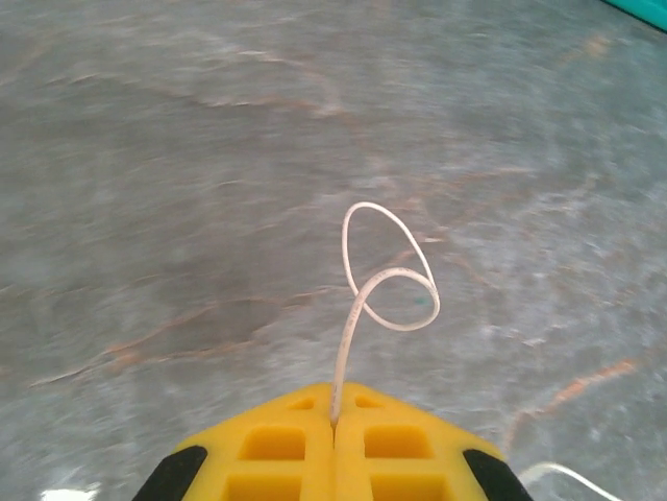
Between the surface at [424, 24] and the surface at [212, 252], the one lying at greater depth is the surface at [424, 24].
The surface at [146, 261] sits 14.7 centimetres from the camera.
From where the picture was taken, the surface at [559, 280] is about 19.7 centimetres away.
Along the camera's viewing axis, the surface at [50, 218] is 14.0 centimetres out.
Measured from the camera, the surface at [337, 336] is 16.4 centimetres away.
The range from the camera to the surface at [455, 317] is 18.0 centimetres.
